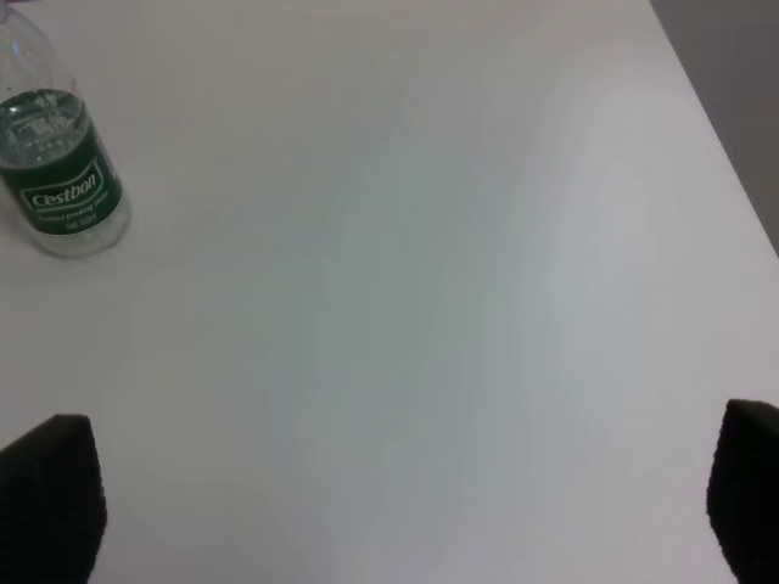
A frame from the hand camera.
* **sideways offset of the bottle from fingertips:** Left: 124 millimeters
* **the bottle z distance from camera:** 285 millimeters
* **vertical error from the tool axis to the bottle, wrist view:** Up: 6 millimeters
